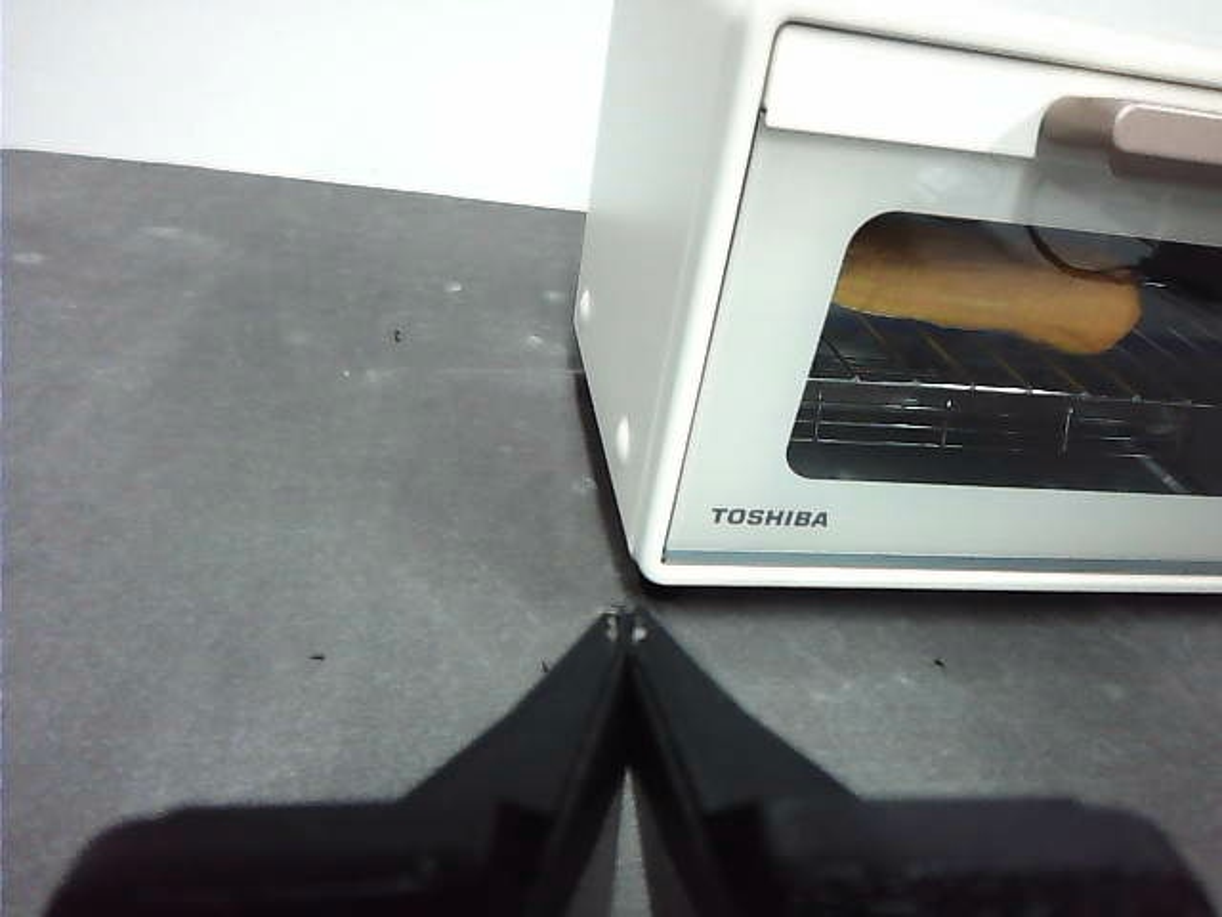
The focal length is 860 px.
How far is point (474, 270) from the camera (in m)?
0.589
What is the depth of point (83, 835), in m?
0.220
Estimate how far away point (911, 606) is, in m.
0.345
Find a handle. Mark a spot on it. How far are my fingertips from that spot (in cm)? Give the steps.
Where the fingertips would meet: at (632, 667), depth ≈ 12.3 cm
Handle: at (1148, 138), depth ≈ 20.3 cm
Forward = object depth - fingertip depth = 20.3 - 12.3 = 8.0 cm
Right of the fingertips ≈ 12.1 cm
Down from the fingertips ≈ -10.5 cm
Straight-line distance = sqrt(forward^2 + right^2 + down^2) = sqrt(8.0^2 + 12.1^2 + (-10.5)^2) = 17.9 cm
